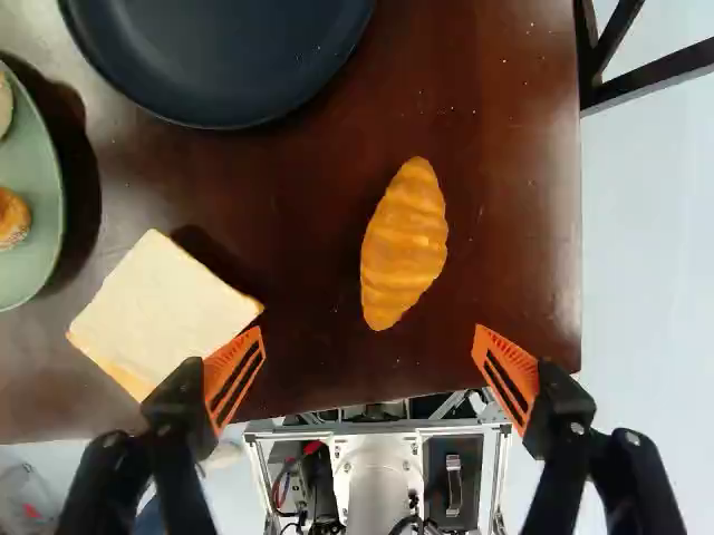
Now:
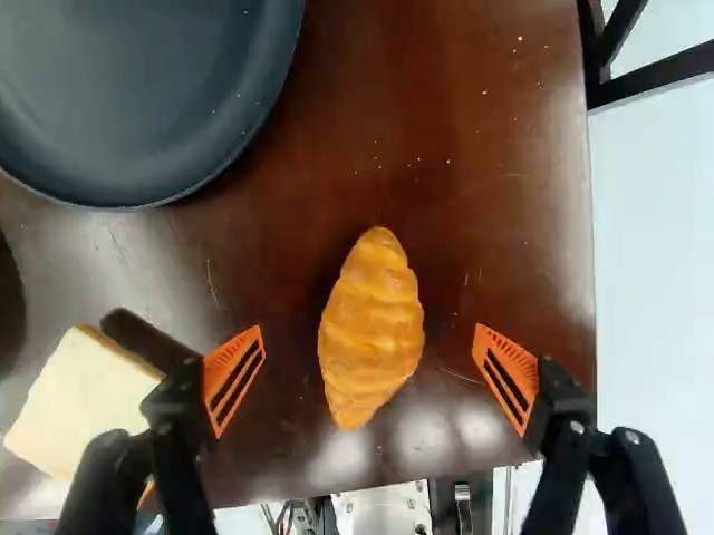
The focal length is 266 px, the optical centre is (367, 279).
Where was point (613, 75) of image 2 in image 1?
[603, 80]
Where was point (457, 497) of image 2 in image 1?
[448, 468]
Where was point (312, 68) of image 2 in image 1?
[377, 34]
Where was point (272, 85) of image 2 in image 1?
[349, 41]
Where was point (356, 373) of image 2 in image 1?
[396, 265]
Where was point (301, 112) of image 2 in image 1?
[365, 66]
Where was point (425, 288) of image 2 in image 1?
[448, 215]
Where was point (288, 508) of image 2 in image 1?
[285, 474]
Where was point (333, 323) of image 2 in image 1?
[379, 226]
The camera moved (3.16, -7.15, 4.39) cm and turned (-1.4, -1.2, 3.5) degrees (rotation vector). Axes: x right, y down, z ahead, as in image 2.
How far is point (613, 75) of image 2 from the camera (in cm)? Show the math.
Match in image 1: (603, 80)
Lens distortion: too large to triangulate
Depth by eye ≈ 32.7 cm
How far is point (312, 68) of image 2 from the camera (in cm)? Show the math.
Match in image 1: (377, 34)
Lens distortion: small
Without the rotation = (377, 34) rotated by (1.4, 1.2, -3.5) degrees = (367, 21)
Shift in x = 367 - 312 = 55 px
Pixels from centre = 367 - 367 = 0 px
Depth = (focal length · move right - pixels from centre · move ahead) / shift = (266 · 3.16 - 0 · 4.39) / 55 = (840.56 - 0) / 55 = 840.56 / 55 = 15.3 cm
